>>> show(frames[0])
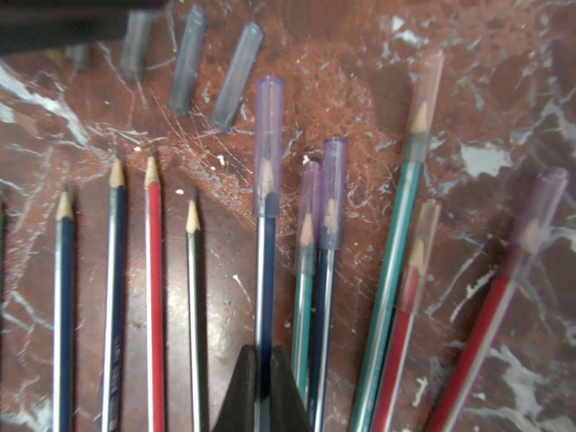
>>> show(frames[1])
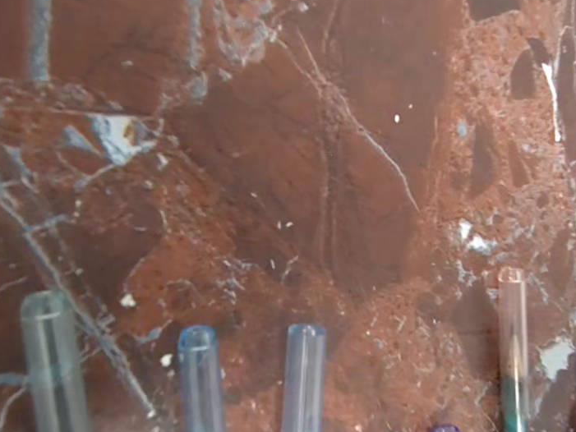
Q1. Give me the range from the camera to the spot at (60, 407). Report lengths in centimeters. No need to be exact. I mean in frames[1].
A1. 11

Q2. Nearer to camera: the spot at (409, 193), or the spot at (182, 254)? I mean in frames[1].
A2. spot at (182, 254)

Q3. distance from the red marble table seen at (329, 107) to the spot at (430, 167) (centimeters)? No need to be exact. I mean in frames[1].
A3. 4

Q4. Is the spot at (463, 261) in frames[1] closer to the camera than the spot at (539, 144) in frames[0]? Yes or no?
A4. no

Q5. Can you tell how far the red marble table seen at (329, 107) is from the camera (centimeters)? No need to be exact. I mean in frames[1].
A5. 15

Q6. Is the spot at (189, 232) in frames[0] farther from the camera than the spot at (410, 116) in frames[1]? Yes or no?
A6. no

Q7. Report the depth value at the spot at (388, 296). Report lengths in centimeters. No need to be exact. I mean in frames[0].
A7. 11

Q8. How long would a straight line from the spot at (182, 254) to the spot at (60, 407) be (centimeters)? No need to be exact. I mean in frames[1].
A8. 4

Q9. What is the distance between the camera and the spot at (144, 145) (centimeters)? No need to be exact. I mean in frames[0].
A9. 12

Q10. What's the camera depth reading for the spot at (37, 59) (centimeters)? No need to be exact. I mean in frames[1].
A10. 12

